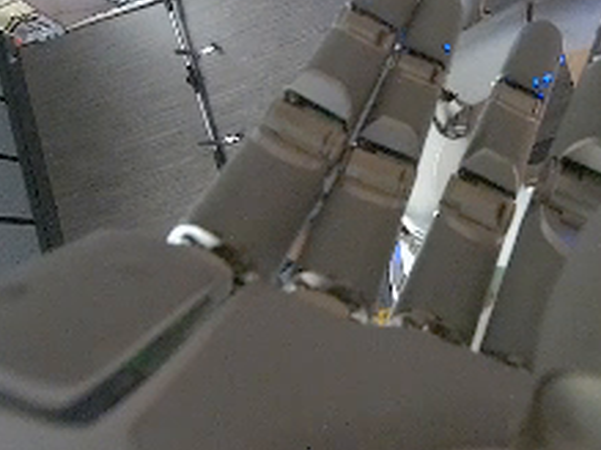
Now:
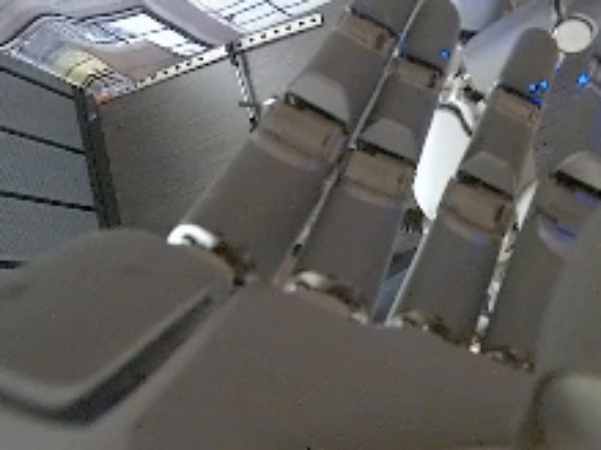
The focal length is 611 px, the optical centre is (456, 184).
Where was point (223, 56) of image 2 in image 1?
[157, 0]
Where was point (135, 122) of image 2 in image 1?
[61, 67]
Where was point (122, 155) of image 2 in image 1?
[46, 101]
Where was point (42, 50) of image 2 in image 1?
out of view
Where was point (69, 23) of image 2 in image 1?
out of view
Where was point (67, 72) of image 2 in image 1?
out of view
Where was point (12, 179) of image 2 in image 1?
out of view
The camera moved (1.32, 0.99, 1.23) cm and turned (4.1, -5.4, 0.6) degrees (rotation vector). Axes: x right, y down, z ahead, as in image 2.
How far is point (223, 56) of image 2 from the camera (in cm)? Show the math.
Match in image 1: (157, 0)
Lens distortion: small, but non-square pixels can throw off triangulation
Estimated depth ≈ 214.0 cm
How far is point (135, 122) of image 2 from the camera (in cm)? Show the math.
Match in image 1: (61, 67)
Lens distortion: small, but non-square pixels can throw off triangulation
Estimated depth ≈ 217.8 cm
